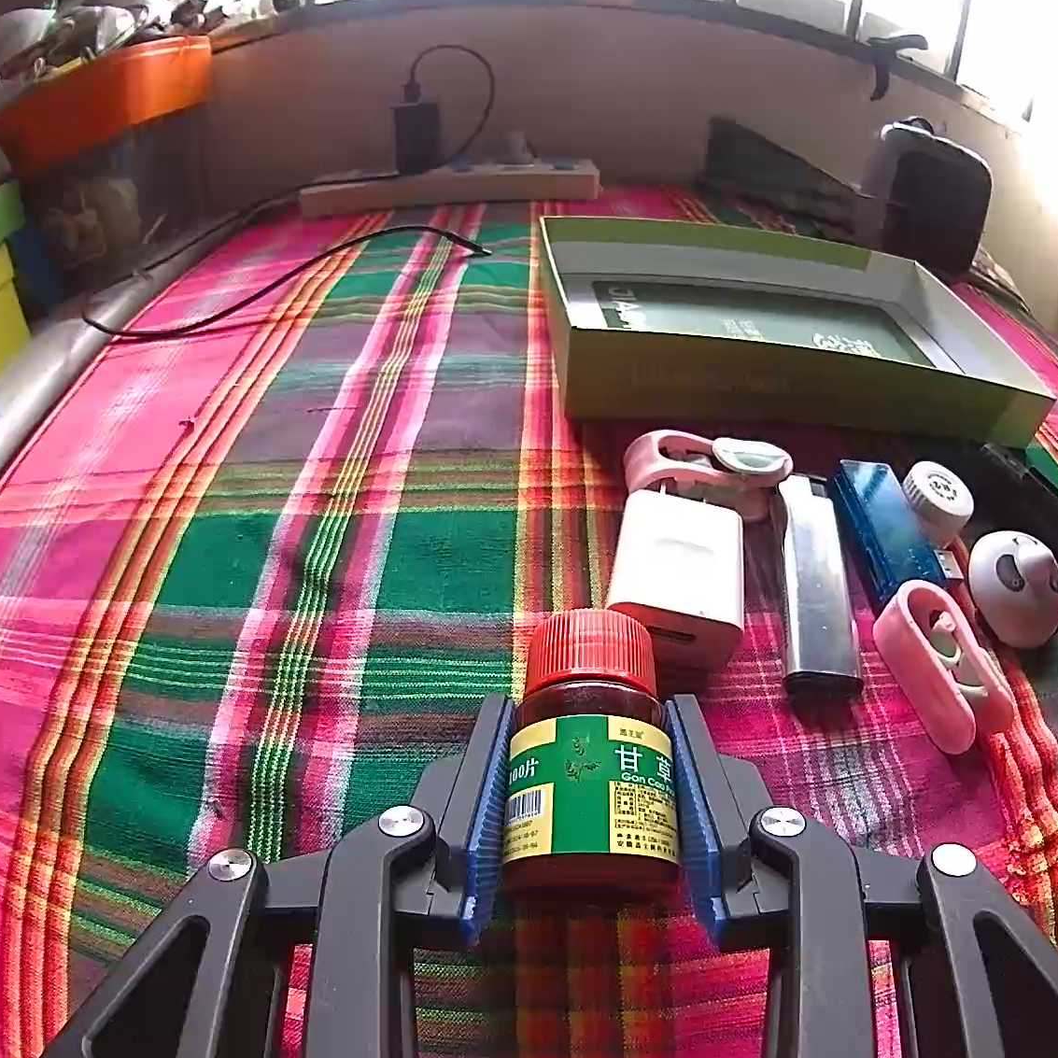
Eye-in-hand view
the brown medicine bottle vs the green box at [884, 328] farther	green box
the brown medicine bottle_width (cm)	2.8
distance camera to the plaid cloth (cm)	14.8
